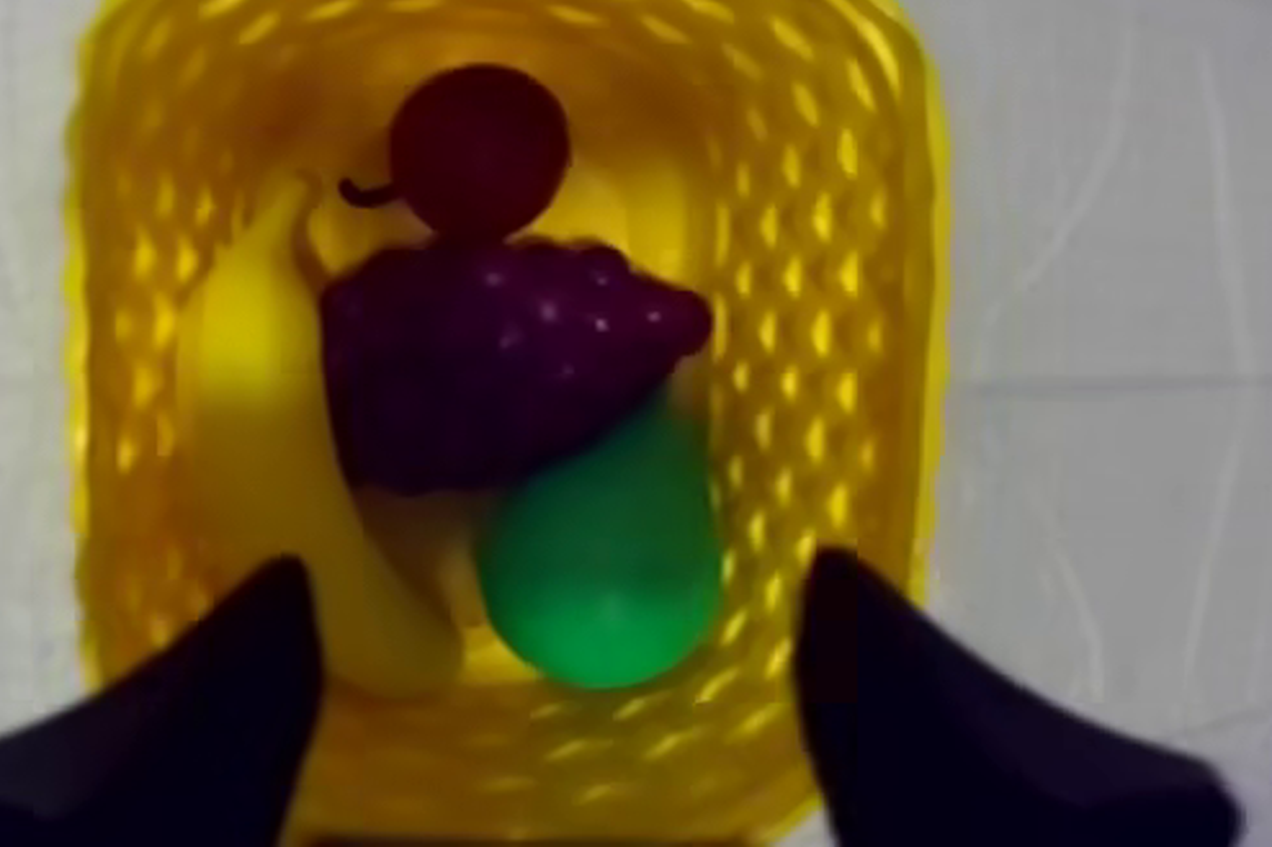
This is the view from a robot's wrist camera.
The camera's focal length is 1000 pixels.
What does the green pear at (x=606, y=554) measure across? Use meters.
Best guess: 0.063 m.
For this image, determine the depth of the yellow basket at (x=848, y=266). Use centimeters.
I'd estimate 23.6 cm.
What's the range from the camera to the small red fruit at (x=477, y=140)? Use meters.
Its depth is about 0.240 m.
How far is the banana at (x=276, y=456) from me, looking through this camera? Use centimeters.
The banana at (x=276, y=456) sits about 21.1 cm away.
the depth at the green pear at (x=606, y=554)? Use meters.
0.234 m from the camera.
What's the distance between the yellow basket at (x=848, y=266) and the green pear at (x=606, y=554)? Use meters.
I'd say 0.090 m.
